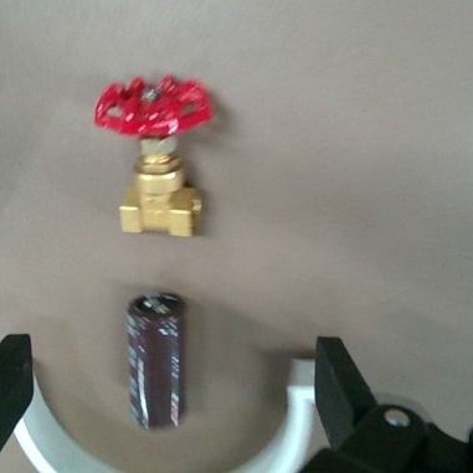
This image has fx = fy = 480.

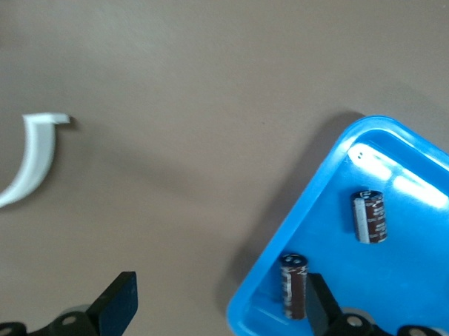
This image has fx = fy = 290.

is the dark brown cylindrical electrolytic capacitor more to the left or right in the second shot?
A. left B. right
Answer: B. right
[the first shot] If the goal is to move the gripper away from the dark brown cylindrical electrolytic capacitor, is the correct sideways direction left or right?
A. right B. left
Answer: A. right
